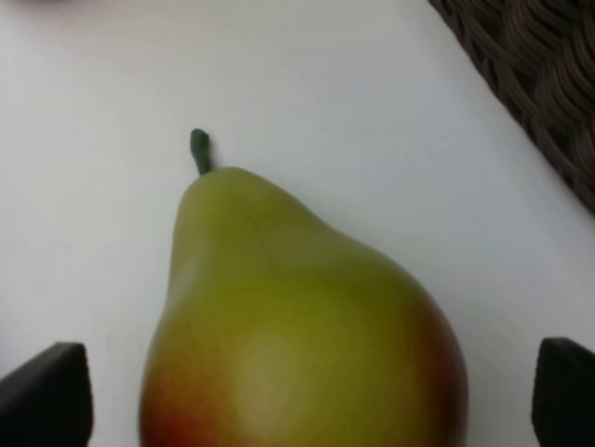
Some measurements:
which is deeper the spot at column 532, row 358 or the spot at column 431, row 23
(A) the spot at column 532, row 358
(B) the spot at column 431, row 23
B
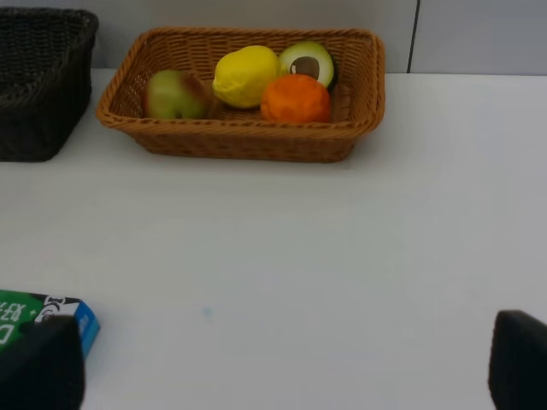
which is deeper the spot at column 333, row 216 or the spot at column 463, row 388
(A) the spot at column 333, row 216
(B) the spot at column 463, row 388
A
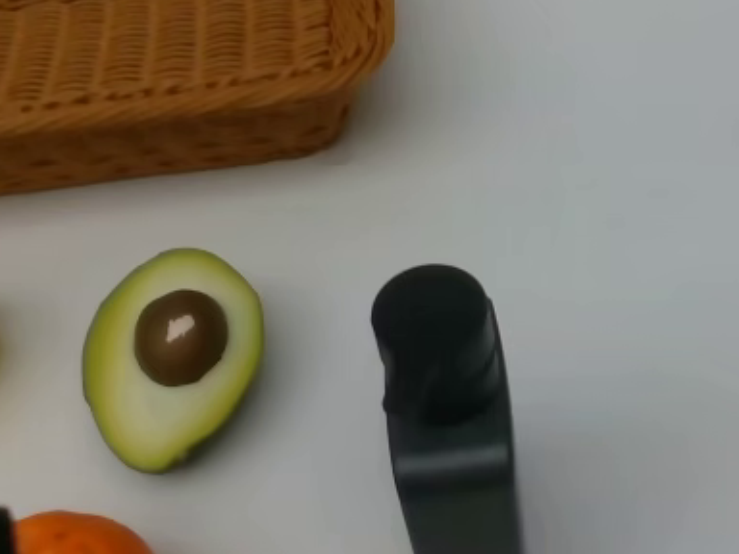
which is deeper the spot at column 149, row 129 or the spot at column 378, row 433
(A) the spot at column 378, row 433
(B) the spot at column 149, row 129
B
